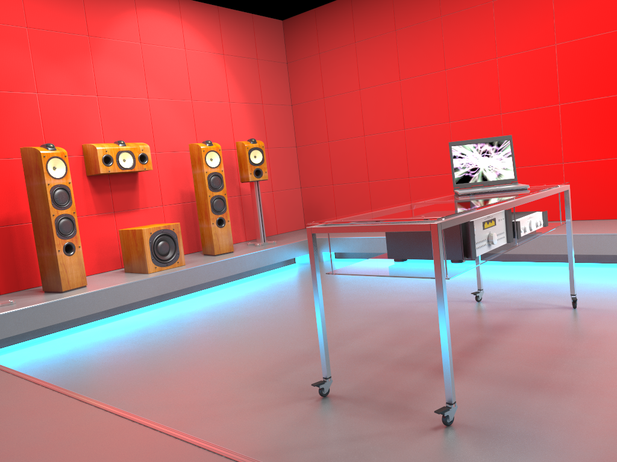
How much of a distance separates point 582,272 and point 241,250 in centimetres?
288

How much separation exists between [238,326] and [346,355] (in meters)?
0.96

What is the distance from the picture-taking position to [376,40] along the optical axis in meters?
5.58

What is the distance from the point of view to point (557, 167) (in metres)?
4.63

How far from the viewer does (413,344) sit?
2.61 metres

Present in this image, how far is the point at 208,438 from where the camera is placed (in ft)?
6.10

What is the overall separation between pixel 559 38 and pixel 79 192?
420 centimetres

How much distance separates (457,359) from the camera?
92.6 inches

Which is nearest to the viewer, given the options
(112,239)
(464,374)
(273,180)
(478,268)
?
(464,374)

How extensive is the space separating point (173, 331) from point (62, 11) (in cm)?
286

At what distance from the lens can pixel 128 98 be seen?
188 inches

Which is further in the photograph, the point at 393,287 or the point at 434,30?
the point at 434,30

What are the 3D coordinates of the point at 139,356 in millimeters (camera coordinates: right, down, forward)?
(-920, 684, 2907)

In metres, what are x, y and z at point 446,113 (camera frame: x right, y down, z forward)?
(1.34, -1.14, 5.20)

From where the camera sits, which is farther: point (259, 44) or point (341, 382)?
point (259, 44)

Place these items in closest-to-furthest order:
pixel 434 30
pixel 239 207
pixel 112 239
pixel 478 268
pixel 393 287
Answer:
pixel 478 268 < pixel 393 287 < pixel 112 239 < pixel 434 30 < pixel 239 207

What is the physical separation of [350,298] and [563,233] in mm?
1659

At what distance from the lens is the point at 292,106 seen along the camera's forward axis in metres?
6.43

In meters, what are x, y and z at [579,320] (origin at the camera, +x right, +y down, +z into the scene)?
(1.37, 0.45, 2.69)

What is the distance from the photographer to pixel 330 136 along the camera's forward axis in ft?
20.1

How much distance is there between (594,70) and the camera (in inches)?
171

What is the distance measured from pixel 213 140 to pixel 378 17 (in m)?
2.13
